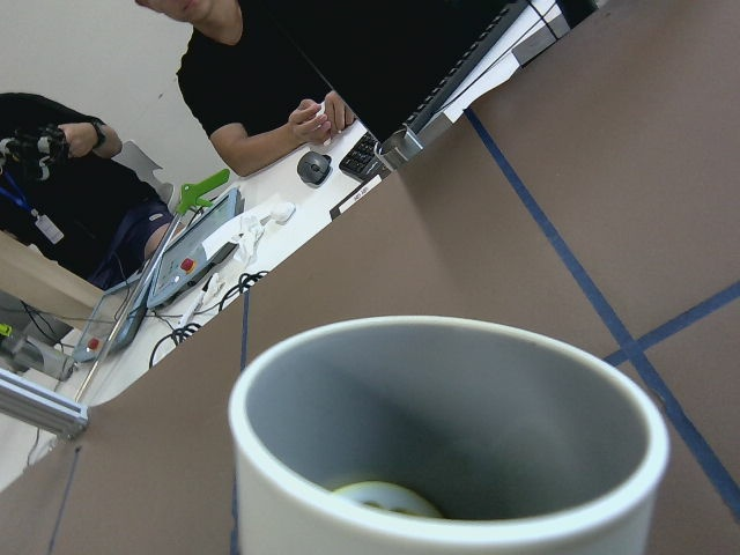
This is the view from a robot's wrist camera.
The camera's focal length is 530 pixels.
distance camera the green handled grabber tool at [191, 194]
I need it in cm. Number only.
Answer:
131.6
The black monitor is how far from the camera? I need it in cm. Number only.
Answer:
66.1
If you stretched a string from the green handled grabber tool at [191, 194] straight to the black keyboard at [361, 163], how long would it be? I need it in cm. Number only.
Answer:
55.0
